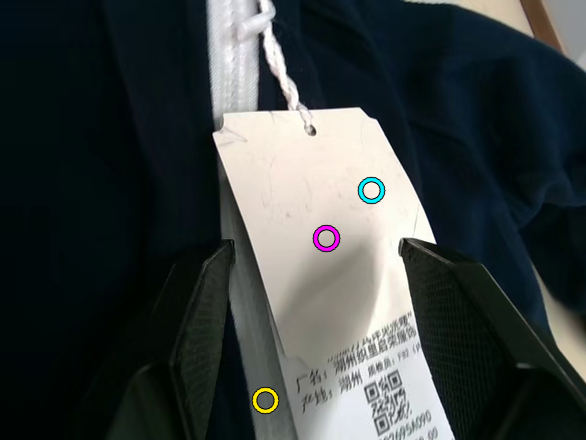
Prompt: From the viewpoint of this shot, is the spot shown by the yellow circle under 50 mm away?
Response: no

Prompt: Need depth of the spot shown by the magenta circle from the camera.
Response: 105 mm

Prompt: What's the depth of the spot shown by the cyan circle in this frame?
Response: 120 mm

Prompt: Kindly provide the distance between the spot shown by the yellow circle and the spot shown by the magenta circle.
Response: 45 mm

